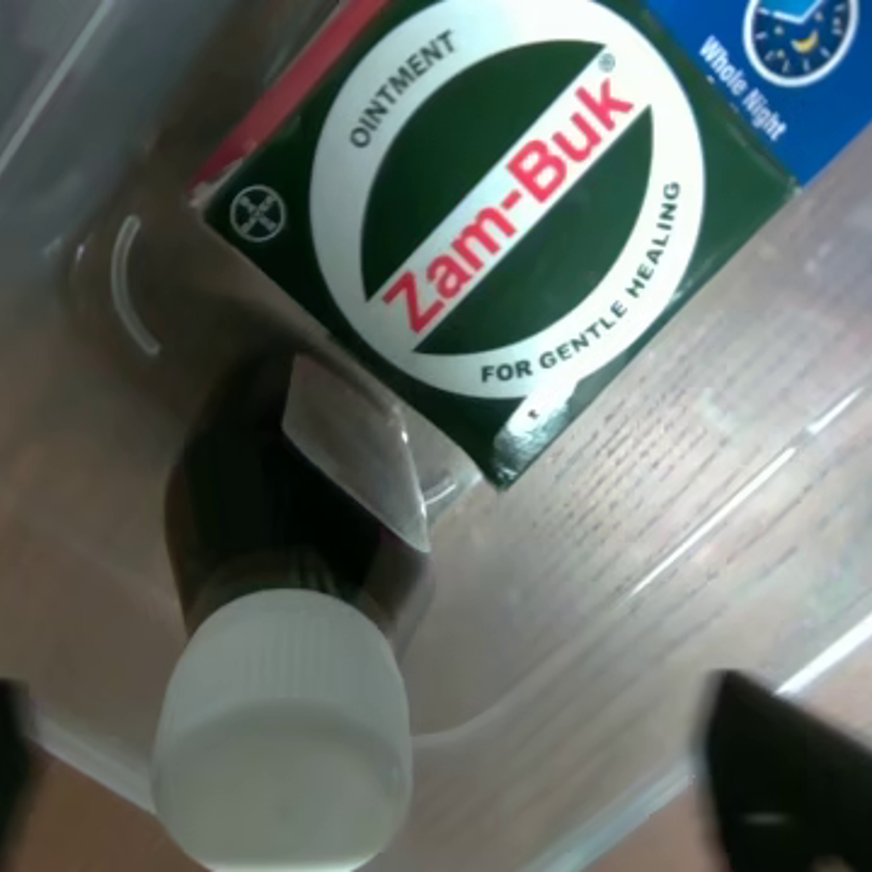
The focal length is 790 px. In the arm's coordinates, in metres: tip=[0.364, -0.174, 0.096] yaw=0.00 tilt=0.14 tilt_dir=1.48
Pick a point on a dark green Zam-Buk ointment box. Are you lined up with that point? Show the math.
Dark green Zam-Buk ointment box: pixel (502, 182)
Going straight down, the gripper lands at: (336, 716)
Error right in the picture ≈ 0.022 m
Error up in the picture ≈ 0.062 m
Picture right, in the arm's axes = (cos(yaw), sin(yaw)) = (cos(0.00), sin(0.00)) = (1.000, 0.000)
Picture up, in the arm's axes = (-sin(yaw), cos(yaw)) = (0.000, 1.000)
Move = error right × picture right + error up × picture up = 0.022 × (1.000, 0.000) + 0.062 × (0.000, 1.000) = (0.022, 0.062) m
New position = tip + move = (0.364, -0.174) + (0.022, 0.062) = (0.386, -0.112) m
Distance to move = √(0.022² + 0.062²) = 0.066 m
Lined up (within 0.02 m)? 0.066 ≥ 0.02, so no
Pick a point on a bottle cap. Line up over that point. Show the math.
Bottle cap: pixel (282, 778)
Going straight down, the gripper lands at: (336, 716)
Error right in the picture ≈ -0.006 m
Error up in the picture ≈ 0.000 m
Picture right, in the arm's axes = (cos(yaw), sin(yaw)) = (cos(0.00), sin(0.00)) = (1.000, 0.000)
Picture up, in the arm's axes = (-sin(yaw), cos(yaw)) = (0.000, 1.000)
Move = error right × picture right + error up × picture up = -0.006 × (1.000, 0.000) + 0.000 × (0.000, 1.000) = (-0.006, 0.000) m
New position = tip + move = (0.364, -0.174) + (-0.006, 0.000) = (0.358, -0.174) m
Distance to move = √((-0.006)² + 0.000²) = 0.006 m
Already lined up (within 0.02 m)? 0.006 < 0.02, so yes
